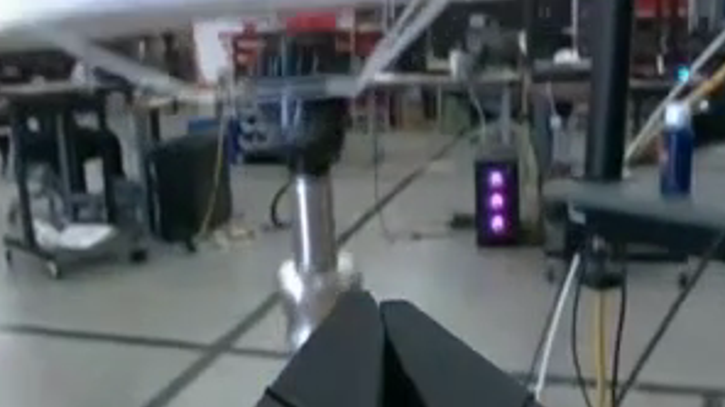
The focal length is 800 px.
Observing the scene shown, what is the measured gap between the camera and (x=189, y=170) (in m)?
4.330

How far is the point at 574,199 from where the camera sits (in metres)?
0.986

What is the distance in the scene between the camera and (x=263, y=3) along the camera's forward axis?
0.215m

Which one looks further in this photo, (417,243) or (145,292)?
(417,243)

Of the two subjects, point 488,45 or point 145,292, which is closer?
point 145,292

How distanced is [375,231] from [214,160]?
0.988 meters

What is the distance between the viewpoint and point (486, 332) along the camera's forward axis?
3100 mm

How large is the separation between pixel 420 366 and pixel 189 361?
2934 mm

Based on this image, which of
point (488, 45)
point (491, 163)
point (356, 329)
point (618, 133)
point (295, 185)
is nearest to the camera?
point (356, 329)

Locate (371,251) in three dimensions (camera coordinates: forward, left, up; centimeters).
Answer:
(408.4, -3.4, -24.2)

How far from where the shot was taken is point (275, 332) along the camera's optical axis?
3140mm

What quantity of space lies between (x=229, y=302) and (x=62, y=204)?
4.094ft

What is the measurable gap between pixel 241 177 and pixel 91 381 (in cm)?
307.4

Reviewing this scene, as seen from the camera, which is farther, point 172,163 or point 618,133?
point 172,163

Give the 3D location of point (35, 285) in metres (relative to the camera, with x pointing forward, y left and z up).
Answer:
(3.664, 1.557, -0.389)

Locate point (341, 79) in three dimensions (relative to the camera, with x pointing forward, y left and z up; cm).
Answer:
(32.0, 0.9, 5.0)

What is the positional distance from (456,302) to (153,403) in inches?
54.10

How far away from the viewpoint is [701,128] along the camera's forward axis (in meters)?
0.948

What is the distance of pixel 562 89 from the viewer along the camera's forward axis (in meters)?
3.799

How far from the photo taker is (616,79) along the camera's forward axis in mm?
1008

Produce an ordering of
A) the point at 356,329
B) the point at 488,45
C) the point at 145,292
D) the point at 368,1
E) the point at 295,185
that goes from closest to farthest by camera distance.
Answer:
the point at 356,329
the point at 368,1
the point at 295,185
the point at 145,292
the point at 488,45

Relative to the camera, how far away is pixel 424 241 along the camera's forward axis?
168.10 inches

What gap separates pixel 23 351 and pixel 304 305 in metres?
2.961
